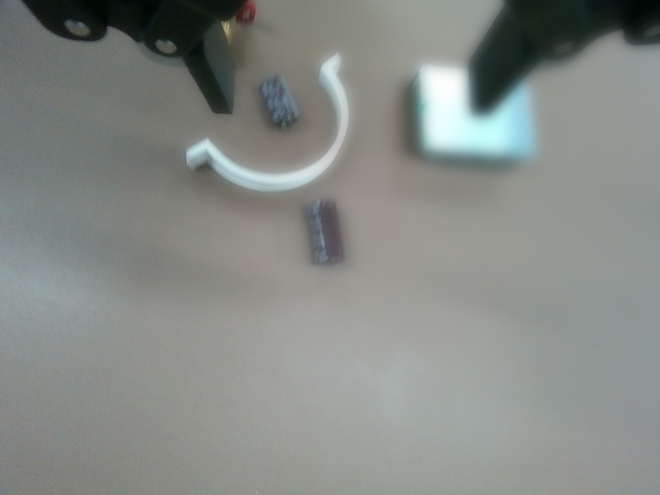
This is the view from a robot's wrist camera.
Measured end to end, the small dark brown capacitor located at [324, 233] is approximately 2.5 inches.
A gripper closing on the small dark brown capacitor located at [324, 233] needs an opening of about 1.2 inches.
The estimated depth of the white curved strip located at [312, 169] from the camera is 16.0 inches.
